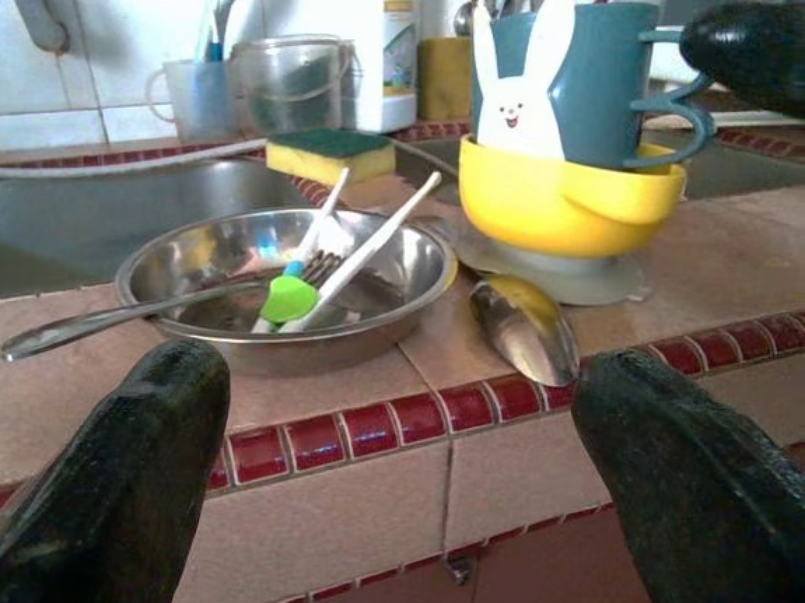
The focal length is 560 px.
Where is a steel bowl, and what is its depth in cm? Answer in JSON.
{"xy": [199, 255], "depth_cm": 28.2}
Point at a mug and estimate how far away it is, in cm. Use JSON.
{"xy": [598, 90], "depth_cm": 23.4}
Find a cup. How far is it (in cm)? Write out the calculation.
Position in the image: (203, 94)
Edge pixels: (188, 60), (194, 142)
Apparent span = √((194 - 188)² + (142 - 60)²) = 82 px
Physical span ≈ 8.0 cm
Distance = focal length × physical span / apparent span = 560 × 8.0 / 82 = 54.6 cm
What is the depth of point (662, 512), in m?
0.076
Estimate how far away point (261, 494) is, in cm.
19.0
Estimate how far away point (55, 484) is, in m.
0.061
